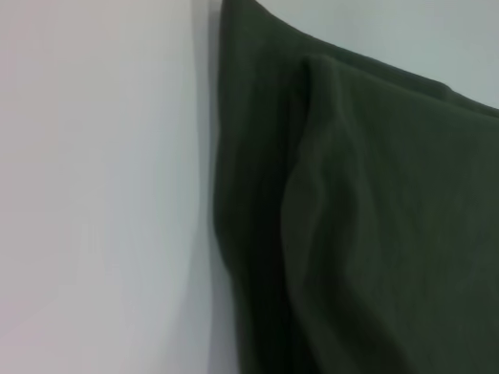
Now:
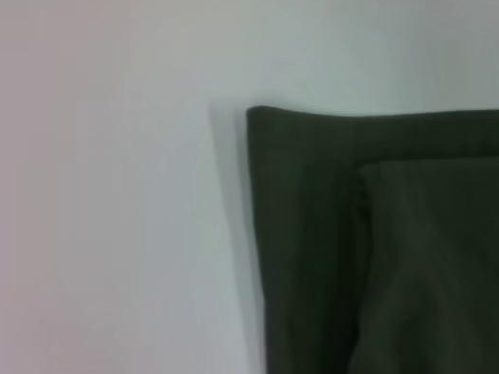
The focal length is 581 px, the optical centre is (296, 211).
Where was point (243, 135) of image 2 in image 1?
[216, 10]
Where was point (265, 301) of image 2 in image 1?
[220, 132]
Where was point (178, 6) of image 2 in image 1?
out of view
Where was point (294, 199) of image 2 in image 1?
[252, 66]
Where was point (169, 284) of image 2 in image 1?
[145, 94]
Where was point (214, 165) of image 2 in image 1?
[192, 22]
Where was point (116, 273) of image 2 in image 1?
[103, 70]
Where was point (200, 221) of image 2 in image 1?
[175, 58]
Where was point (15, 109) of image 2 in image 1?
out of view
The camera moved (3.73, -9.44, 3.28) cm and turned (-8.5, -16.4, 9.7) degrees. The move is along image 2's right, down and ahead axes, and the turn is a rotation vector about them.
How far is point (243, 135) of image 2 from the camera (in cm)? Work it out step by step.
Same point in image 1: (216, 10)
Lens distortion: small
Corrected for the turn = (216, 10) rotated by (8.5, 16.4, -9.7) degrees = (341, -87)
Disparity in y = -87 - 135 = -222 px
Pixels from centre = -87 - 211 = -298 px
Depth = (focal length * move down - pixels from centre * move ahead) / disparity = (581 * (-9.44) - (-298) * 3.28) / (-222) = (-5484.64 - (-977.44)) / (-222) = -4507.2 / (-222) = 20.3 cm
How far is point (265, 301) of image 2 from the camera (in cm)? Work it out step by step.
Same point in image 1: (220, 132)
Lens distortion: small
Corrected for the turn = (220, 132) rotated by (8.5, 16.4, -9.7) degrees = (367, 42)
Disparity in y = 42 - 301 = -259 px
Pixels from centre = 42 - 211 = -169 px
Depth = (focal length * move down - pixels from centre * move ahead) / disparity = (581 * (-9.44) - (-169) * 3.28) / (-259) = (-5484.64 - (-554.32)) / (-259) = -4930.32 / (-259) = 19.0 cm
